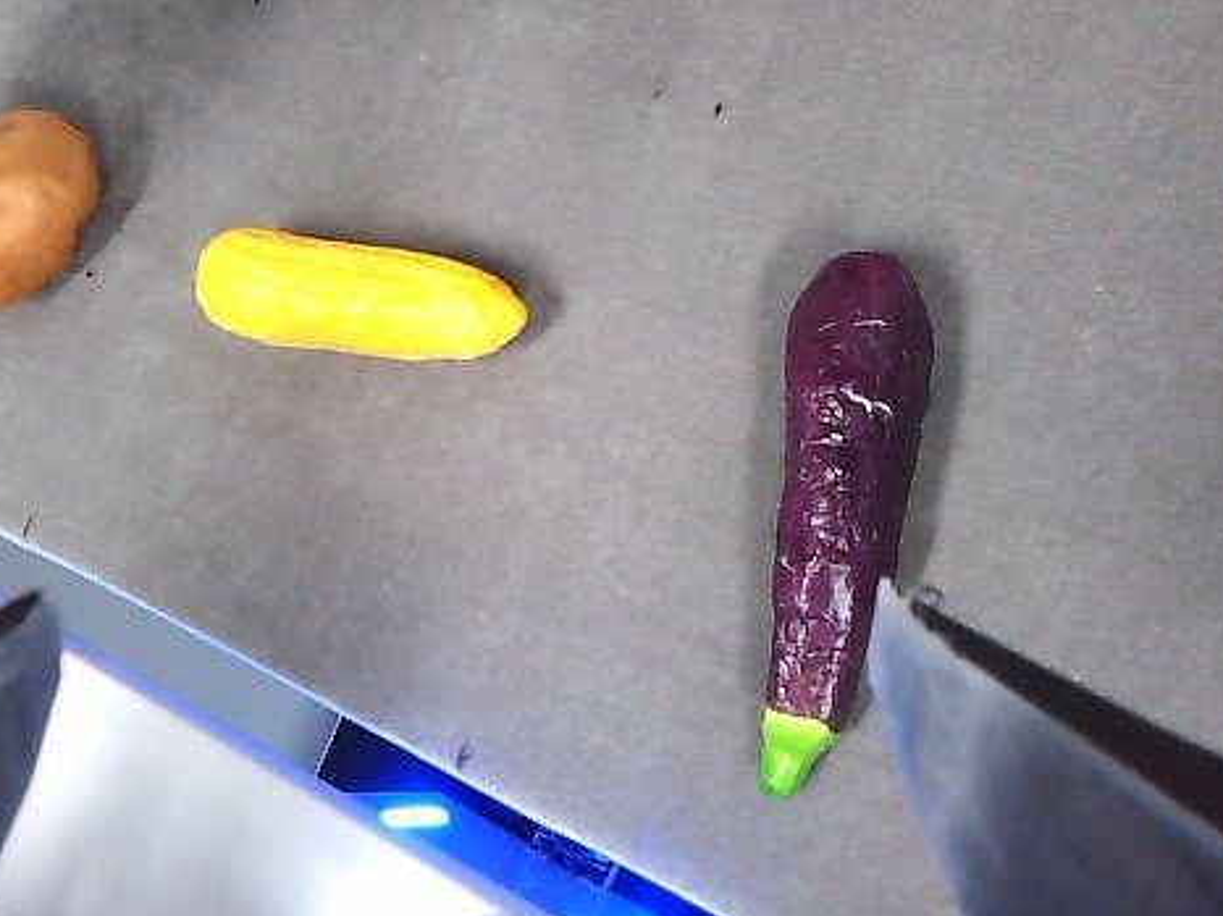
Operator: If you measured the eggplant with a tape, what would you get along its longest side?
Options: 324 mm | 152 mm
Robot: 152 mm
Operator: To pick up the eggplant, how wide is it across?
Options: 22 mm | 14 mm | 60 mm | 36 mm
Robot: 36 mm
Operator: Could you figure out which of the desk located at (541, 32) and the eggplant is farther away?
Options: the eggplant | the desk
Robot: the desk
Operator: What's the length of the vector from the desk to the eggplant located at (846, 476)?
Options: 216 mm | 340 mm
Robot: 216 mm
